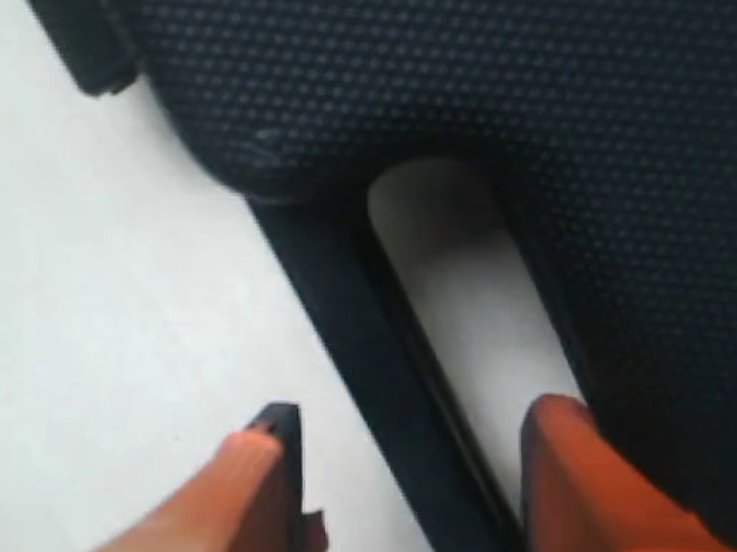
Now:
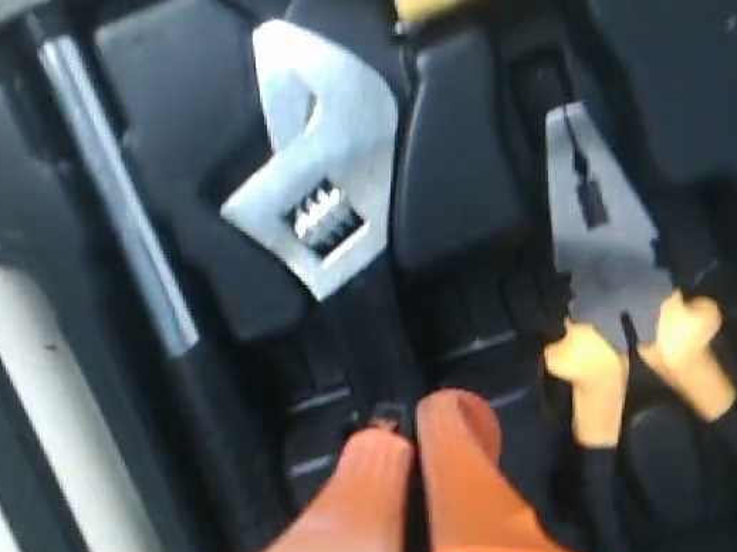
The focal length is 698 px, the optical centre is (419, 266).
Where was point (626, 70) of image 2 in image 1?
out of view
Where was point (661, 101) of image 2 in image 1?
out of view
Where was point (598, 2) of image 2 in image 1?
out of view
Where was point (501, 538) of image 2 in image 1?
on the gripper
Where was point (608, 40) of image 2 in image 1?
out of view
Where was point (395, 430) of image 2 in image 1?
on the gripper
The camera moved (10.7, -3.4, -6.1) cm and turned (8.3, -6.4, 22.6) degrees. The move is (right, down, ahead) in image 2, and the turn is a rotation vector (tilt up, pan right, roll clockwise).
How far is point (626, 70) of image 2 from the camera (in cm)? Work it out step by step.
Same point in image 1: out of view, so can't triangulate
Depth by eye ≈ 15.5 cm
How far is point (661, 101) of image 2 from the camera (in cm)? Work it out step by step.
Same point in image 1: out of view, so can't triangulate
Depth by eye ≈ 15.5 cm
